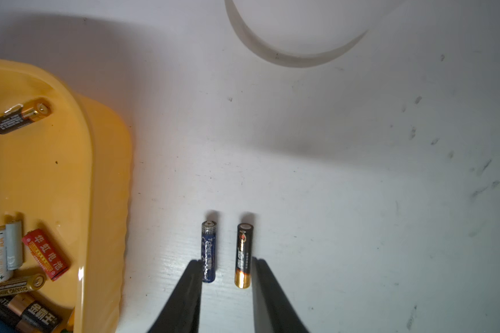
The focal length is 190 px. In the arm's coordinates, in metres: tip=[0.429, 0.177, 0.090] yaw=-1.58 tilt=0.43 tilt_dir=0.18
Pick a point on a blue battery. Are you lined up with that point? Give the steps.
Blue battery: at (208, 251)
Where the gripper would land: (232, 216)
Offset right in the picture: about -0.020 m
Offset up in the picture: about -0.025 m
Picture right, in the arm's axes = (cos(yaw), sin(yaw)) = (cos(-1.58), sin(-1.58)) = (-0.009, -1.000)
Picture up, in the arm's axes = (-sin(yaw), cos(yaw)) = (1.000, -0.009)
Move = offset right * picture right + offset up * picture up = -0.020 * (-0.009, -1.000) + (-0.025) * (1.000, -0.009) = (-0.025, 0.020) m
New position = tip + move = (0.429, 0.177) + (-0.025, 0.020) = (0.404, 0.197) m
Distance to move = sqrt((-0.025)^2 + 0.020^2) = 0.032 m
Lined up (within 0.02 m)? 0.032 >= 0.02, so no
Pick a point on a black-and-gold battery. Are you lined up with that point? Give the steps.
Black-and-gold battery: at (243, 254)
Where the gripper would land: (232, 216)
Offset right in the picture: about 0.010 m
Offset up in the picture: about -0.026 m
Picture right, in the arm's axes = (cos(yaw), sin(yaw)) = (cos(-1.58), sin(-1.58)) = (-0.009, -1.000)
Picture up, in the arm's axes = (-sin(yaw), cos(yaw)) = (1.000, -0.009)
Move = offset right * picture right + offset up * picture up = 0.010 * (-0.009, -1.000) + (-0.026) * (1.000, -0.009) = (-0.026, -0.010) m
New position = tip + move = (0.429, 0.177) + (-0.026, -0.010) = (0.403, 0.167) m
Distance to move = sqrt((-0.026)^2 + (-0.010)^2) = 0.028 m
Lined up (within 0.02 m)? 0.028 >= 0.02, so no
